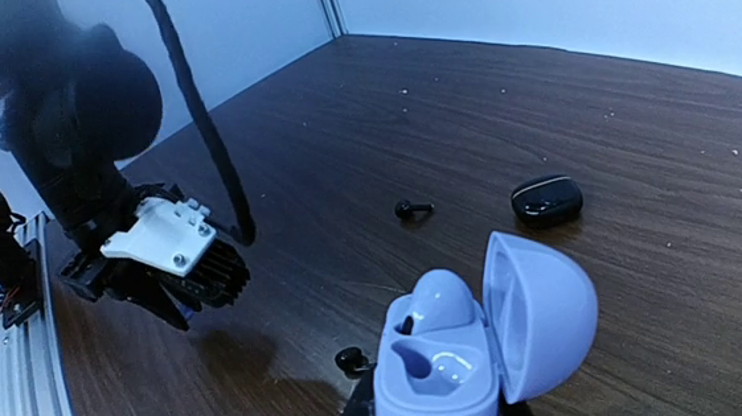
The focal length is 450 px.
**is the black case at pixel (548, 200) over 0.07 m wide
Write 1 for yes and 0 for no.**
0

**In this picture, how far from the camera is the lavender charging case at pixel (434, 402) in metres? Roughly is fine.**
roughly 0.06 m

**Which one is deeper in the image, the black earbud or the black case at pixel (548, 200)?**
the black earbud

